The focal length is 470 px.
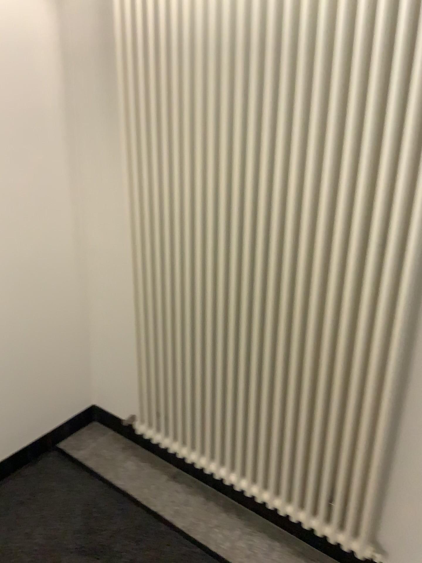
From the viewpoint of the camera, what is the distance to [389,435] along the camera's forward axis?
4.62ft

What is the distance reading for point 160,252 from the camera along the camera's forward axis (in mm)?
1651

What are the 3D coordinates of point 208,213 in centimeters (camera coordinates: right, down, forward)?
(0, -19, 147)

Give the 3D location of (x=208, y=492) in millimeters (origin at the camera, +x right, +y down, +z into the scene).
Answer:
(-5, 874, 1888)

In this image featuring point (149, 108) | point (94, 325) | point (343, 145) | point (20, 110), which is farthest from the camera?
point (94, 325)

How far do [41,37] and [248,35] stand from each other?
2.93 feet

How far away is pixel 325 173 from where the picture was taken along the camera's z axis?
1.20 metres

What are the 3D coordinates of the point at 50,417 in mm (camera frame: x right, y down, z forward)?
(-721, 644, 2121)

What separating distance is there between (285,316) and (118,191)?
826 mm

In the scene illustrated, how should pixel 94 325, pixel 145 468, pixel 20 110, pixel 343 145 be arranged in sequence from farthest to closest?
pixel 94 325 → pixel 145 468 → pixel 20 110 → pixel 343 145

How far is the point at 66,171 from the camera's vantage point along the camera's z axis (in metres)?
1.93

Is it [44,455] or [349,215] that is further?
[44,455]

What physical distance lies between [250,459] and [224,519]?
0.30 metres

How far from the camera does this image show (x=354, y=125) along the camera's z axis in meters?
1.12

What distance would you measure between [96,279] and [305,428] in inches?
42.5

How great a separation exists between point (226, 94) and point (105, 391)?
150cm

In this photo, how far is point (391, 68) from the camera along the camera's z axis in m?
1.05

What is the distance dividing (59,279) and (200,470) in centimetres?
99

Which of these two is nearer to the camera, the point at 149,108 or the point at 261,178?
the point at 261,178

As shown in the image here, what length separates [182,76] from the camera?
54.8 inches

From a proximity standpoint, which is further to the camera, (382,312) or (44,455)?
(44,455)

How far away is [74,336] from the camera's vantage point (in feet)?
7.05

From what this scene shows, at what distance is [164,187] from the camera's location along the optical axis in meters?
1.56
